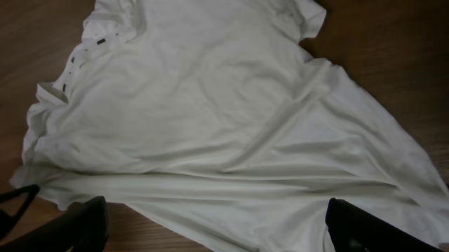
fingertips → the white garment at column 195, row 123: 26 centimetres.
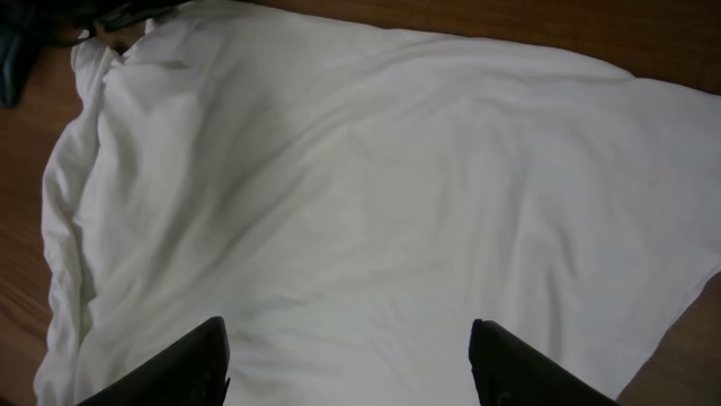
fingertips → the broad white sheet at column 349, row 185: 26 centimetres.
